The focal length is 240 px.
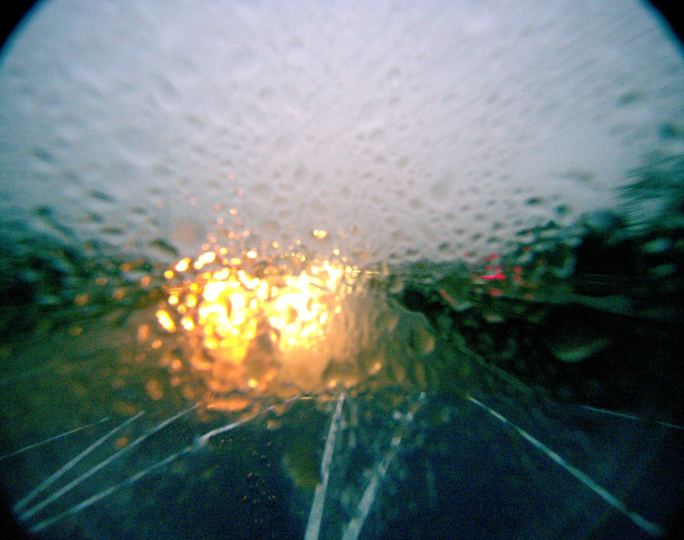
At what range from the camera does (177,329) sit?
7.37m

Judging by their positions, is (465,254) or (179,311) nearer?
(179,311)

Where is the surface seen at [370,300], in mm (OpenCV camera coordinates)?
(1397, 1416, 12265)

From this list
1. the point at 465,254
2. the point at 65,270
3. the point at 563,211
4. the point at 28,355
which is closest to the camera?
the point at 28,355

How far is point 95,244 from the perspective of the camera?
194 feet

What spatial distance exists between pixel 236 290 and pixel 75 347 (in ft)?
47.9

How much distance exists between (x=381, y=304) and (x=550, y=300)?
23.3ft

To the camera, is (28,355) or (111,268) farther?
(111,268)

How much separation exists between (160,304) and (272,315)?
8.95 meters

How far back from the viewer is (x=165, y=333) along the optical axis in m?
7.04

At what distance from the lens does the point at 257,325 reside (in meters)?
7.59

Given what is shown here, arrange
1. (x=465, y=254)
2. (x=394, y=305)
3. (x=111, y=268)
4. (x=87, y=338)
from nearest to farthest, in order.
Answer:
(x=87, y=338), (x=394, y=305), (x=465, y=254), (x=111, y=268)

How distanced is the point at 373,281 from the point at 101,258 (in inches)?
2825

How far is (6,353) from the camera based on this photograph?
561 centimetres

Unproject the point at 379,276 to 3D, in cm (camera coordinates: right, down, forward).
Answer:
(372, 34, 2443)

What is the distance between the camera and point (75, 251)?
4364 cm

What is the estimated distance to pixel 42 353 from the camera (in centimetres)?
551

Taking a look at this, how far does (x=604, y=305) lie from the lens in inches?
131

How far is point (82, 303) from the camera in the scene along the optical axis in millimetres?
9778

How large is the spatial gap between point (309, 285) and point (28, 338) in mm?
12960

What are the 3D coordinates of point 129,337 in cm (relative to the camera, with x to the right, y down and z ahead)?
(-594, 181, 669)

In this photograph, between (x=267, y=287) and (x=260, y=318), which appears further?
(x=267, y=287)

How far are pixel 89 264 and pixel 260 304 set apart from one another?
2829 inches
